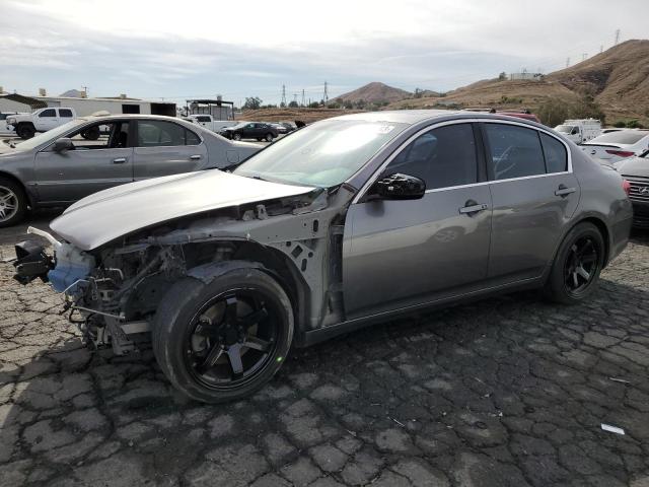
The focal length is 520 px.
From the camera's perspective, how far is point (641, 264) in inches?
241

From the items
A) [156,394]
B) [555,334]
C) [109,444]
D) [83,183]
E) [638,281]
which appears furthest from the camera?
[83,183]

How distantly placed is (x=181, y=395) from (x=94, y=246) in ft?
3.33

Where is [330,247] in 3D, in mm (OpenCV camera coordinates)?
(34, 22, 3150)

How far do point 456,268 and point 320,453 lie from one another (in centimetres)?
169

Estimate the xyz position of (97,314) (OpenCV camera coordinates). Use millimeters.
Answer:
(-1249, 388, 2859)

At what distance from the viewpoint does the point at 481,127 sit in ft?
12.9

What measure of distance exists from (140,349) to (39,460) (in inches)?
29.0

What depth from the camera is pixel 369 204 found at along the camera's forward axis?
3229 millimetres

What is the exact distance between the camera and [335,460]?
8.29 ft

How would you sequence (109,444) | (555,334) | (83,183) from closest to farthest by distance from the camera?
(109,444) → (555,334) → (83,183)

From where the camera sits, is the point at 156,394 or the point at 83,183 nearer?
the point at 156,394

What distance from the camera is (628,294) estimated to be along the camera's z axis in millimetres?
5023

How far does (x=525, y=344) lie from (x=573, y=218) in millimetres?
1220

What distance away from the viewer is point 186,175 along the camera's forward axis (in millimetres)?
4086

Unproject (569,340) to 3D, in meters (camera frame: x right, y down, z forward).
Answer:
(1.88, 0.74, 3.97)

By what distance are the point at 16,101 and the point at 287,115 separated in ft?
121

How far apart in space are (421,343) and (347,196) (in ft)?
4.38

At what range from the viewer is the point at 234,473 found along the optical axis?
2406mm

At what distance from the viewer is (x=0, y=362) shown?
132 inches

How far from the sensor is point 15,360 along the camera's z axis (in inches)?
133

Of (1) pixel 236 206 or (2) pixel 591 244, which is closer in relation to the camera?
(1) pixel 236 206

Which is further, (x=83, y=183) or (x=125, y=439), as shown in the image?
(x=83, y=183)
